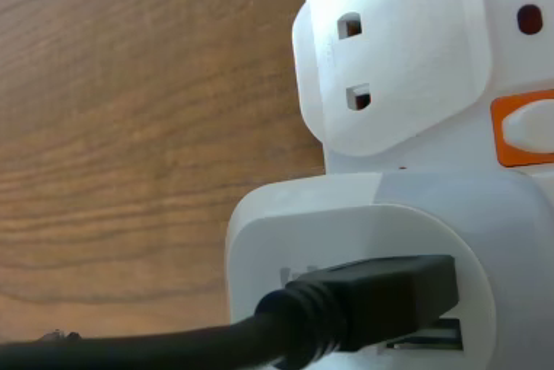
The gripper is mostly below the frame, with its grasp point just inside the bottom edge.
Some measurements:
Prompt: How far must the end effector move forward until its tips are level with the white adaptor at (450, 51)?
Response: Depth-wise, along the approach, the white adaptor at (450, 51) lies in front of the fingers by 1.4 in.

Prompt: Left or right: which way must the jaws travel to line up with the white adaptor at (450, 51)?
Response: Aligning the TCP with the white adaptor at (450, 51) requires a shift to the right.

